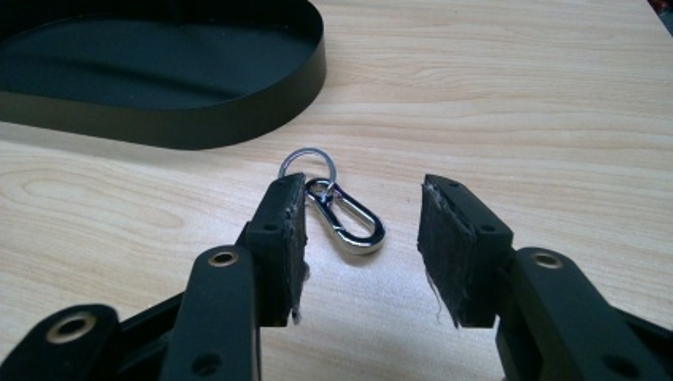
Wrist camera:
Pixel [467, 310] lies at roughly 3.1 inches from the camera.
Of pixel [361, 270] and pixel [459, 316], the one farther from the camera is pixel [361, 270].
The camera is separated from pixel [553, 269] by 2.6 inches.
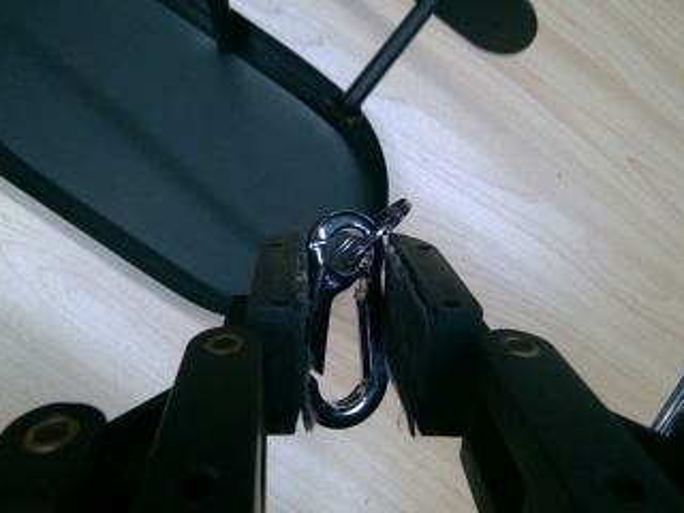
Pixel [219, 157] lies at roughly 11.4 inches from the camera.
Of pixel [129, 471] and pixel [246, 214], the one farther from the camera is pixel [246, 214].
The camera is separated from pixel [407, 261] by 3.6 inches.
